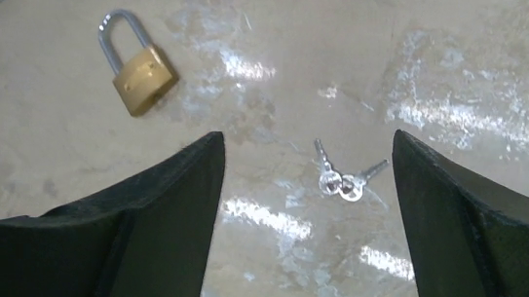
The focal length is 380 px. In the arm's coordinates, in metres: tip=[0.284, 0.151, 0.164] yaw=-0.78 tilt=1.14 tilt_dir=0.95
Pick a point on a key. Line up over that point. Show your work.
Key: pixel (353, 187)
Spot straight below the gripper: (376, 161)
Offset right in the image ≈ -0.019 m
Offset up in the image ≈ -0.019 m
Image right, in the arm's axes = (cos(yaw), sin(yaw)) = (cos(-0.78), sin(-0.78)) = (0.711, -0.703)
Image up, in the arm's axes = (-sin(yaw), cos(yaw)) = (0.703, 0.711)
Move = offset right × image right + offset up × image up = -0.019 × (0.711, -0.703) + (-0.019) × (0.703, 0.711) = (-0.027, 0.000) m
Target = tip + move = (0.284, 0.151) + (-0.027, 0.000) = (0.257, 0.151) m
Distance to move = √((-0.027)² + 0.000²) = 0.027 m
Already lined up (within 0.02 m)? 0.027 ≥ 0.02, so no
